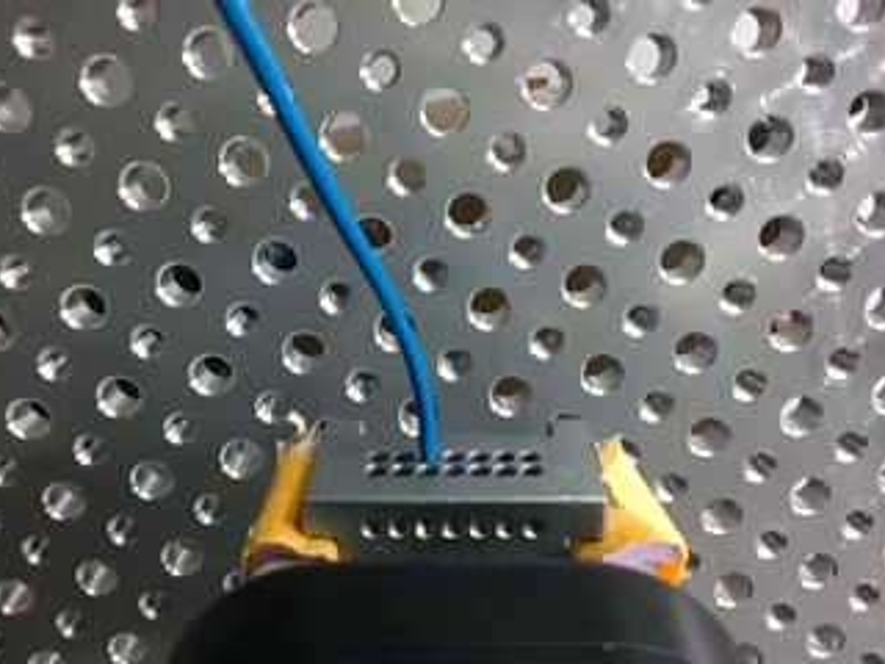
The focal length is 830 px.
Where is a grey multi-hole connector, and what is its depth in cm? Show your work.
Pixel: (507, 502)
Endpoints: (304, 498), (603, 490)
Size in pixels = sqrt((603 - 304)^2 + (498 - 490)^2) = 299 px
True size ≈ 4.1 cm
Depth = focal length * true size / size in pixels = 830 * 4.1 / 299 = 11.4 cm
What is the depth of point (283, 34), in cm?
15.5
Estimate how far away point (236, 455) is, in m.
0.182
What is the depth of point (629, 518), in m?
0.115
